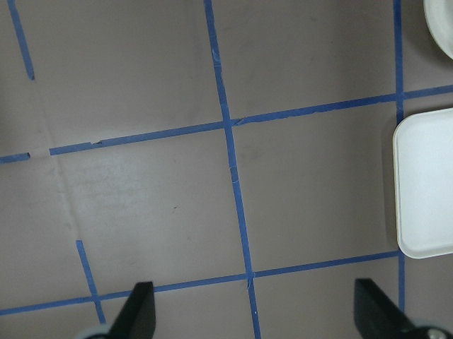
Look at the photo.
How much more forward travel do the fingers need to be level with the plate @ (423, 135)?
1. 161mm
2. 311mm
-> 2
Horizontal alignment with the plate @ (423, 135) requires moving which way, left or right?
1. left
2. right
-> 2
